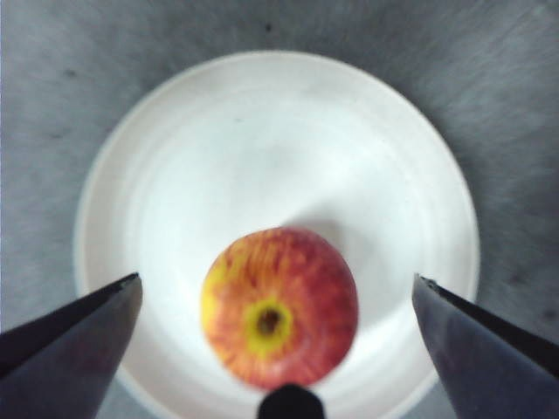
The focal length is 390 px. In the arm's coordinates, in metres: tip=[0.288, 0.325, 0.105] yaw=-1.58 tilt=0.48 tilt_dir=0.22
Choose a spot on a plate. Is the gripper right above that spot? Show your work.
Plate: at (261, 131)
Going straight down, the gripper lands at: (292, 279)
Offset right in the image: about -0.023 m
Offset up in the image: about 0.076 m
Image right, in the arm's axes = (cos(yaw), sin(yaw)) = (cos(-1.58), sin(-1.58)) = (-0.009, -1.000)
Image up, in the arm's axes = (-sin(yaw), cos(yaw)) = (1.000, -0.009)
Move = offset right * image right + offset up * image up = -0.023 * (-0.009, -1.000) + 0.076 * (1.000, -0.009) = (0.076, 0.022) m
Goal = tip + move = (0.288, 0.325) + (0.076, 0.022) = (0.364, 0.347) m
Length of the move = sqrt(0.076^2 + 0.022^2) = 0.079 m
Lined up (within 0.02 m)? 0.079 >= 0.02, so no
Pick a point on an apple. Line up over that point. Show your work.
Apple: at (280, 305)
Going straight down, the gripper lands at: (292, 279)
Offset right in the image: about -0.005 m
Offset up in the image: about -0.011 m
Image right, in the arm's axes = (cos(yaw), sin(yaw)) = (cos(-1.58), sin(-1.58)) = (-0.009, -1.000)
Image up, in the arm's axes = (-sin(yaw), cos(yaw)) = (1.000, -0.009)
Move = offset right * image right + offset up * image up = -0.005 * (-0.009, -1.000) + (-0.011) * (1.000, -0.009) = (-0.011, 0.005) m
Goal = tip + move = (0.288, 0.325) + (-0.011, 0.005) = (0.277, 0.330) m
Length of the move = sqrt((-0.011)^2 + 0.005^2) = 0.012 m
Lined up before moving (within 0.02 m)? 0.012 < 0.02, so yes
